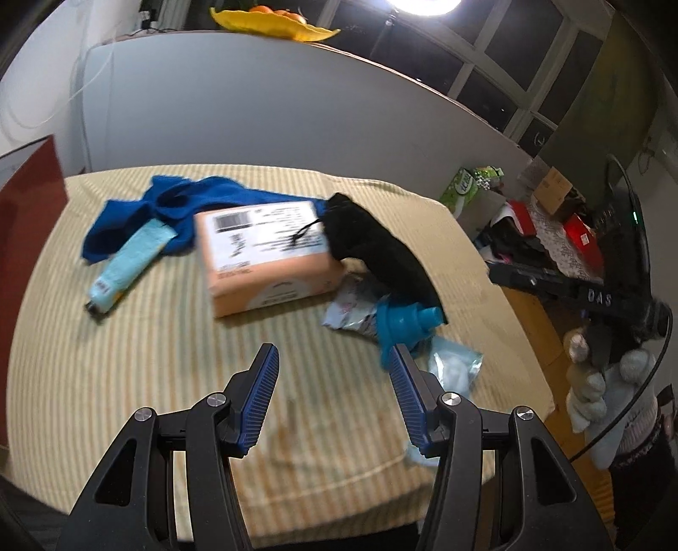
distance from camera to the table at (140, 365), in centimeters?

14.3 centimeters

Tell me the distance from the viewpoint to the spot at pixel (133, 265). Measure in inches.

6.7 inches

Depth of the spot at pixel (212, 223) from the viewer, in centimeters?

18.7 centimeters

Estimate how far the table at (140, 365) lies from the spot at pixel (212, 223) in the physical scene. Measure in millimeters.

123 millimeters

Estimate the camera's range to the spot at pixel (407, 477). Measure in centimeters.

15.2 centimeters

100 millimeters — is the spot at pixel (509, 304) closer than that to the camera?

no

